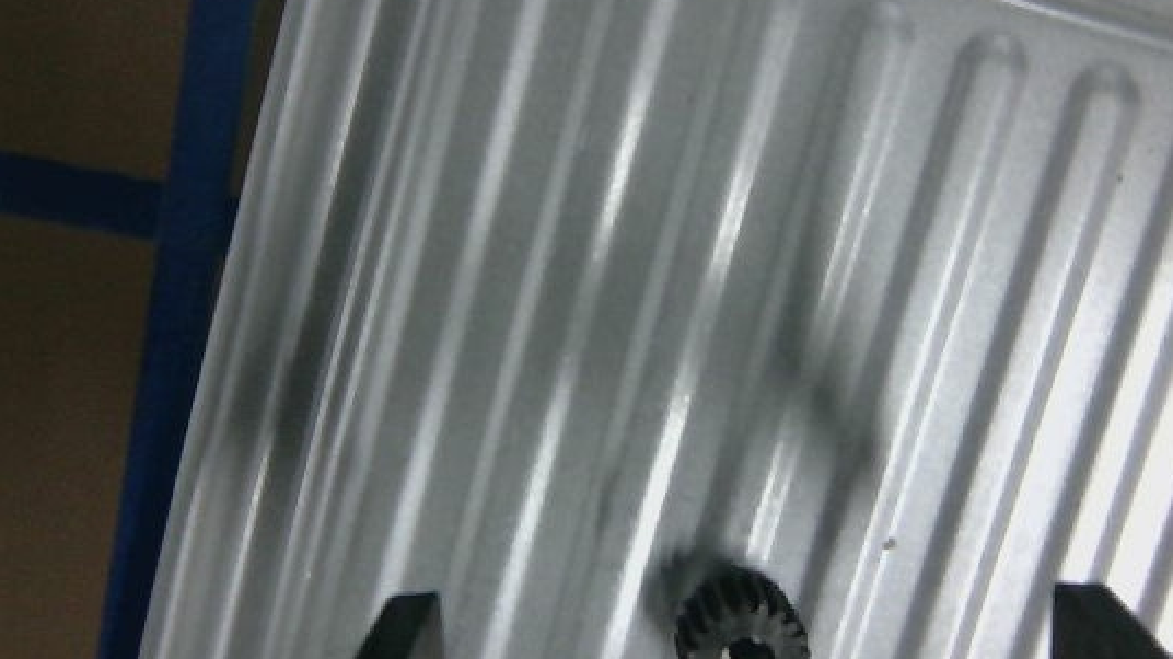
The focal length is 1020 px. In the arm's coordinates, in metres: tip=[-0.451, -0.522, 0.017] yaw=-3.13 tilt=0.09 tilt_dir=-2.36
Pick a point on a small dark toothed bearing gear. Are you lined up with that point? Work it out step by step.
Small dark toothed bearing gear: at (740, 640)
Spot straight below the gripper: (730, 585)
Error right in the image ≈ 0.001 m
Error up in the image ≈ -0.010 m
Image right, in the arm's axes = (cos(yaw), sin(yaw)) = (cos(-3.13), sin(-3.13)) = (-1.000, -0.012)
Image up, in the arm's axes = (-sin(yaw), cos(yaw)) = (0.012, -1.000)
Move = error right × image right + error up × image up = 0.001 × (-1.000, -0.012) + (-0.010) × (0.012, -1.000) = (-0.001, 0.010) m
Goal = tip + move = (-0.451, -0.522) + (-0.001, 0.010) = (-0.452, -0.512) m
Distance to move = √((-0.001)² + 0.010²) = 0.010 m
Lined up (within 0.02 m)? 0.010 < 0.02, so yes
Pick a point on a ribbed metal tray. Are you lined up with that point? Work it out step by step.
Ribbed metal tray: at (799, 180)
Spot straight below the gripper: (730, 585)
Error right in the image ≈ 0.014 m
Error up in the image ≈ 0.068 m
Image right, in the arm's axes = (cos(yaw), sin(yaw)) = (cos(-3.13), sin(-3.13)) = (-1.000, -0.012)
Image up, in the arm's axes = (-sin(yaw), cos(yaw)) = (0.012, -1.000)
Move = error right × image right + error up × image up = 0.014 × (-1.000, -0.012) + 0.068 × (0.012, -1.000) = (-0.013, -0.068) m
Goal = tip + move = (-0.451, -0.522) + (-0.013, -0.068) = (-0.464, -0.590) m
Distance to move = √((-0.013)² + (-0.068)²) = 0.069 m
Lined up (within 0.02 m)? 0.069 ≥ 0.02, so no
